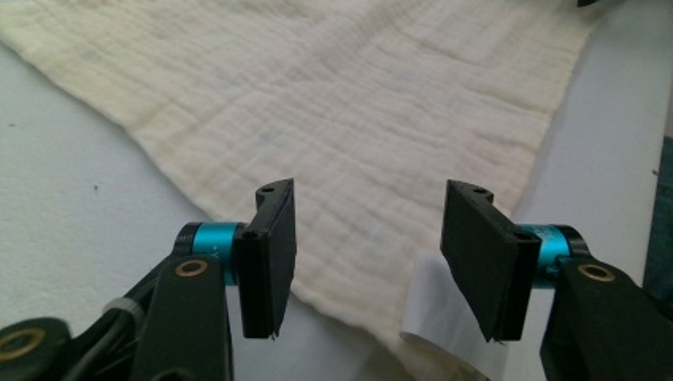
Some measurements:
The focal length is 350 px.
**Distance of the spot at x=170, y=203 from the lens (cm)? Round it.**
14 cm

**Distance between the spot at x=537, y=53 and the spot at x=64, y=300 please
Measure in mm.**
275 mm

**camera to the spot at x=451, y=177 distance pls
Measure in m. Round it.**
0.16 m

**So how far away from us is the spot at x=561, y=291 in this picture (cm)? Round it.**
7 cm

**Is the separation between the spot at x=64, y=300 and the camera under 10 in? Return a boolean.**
true

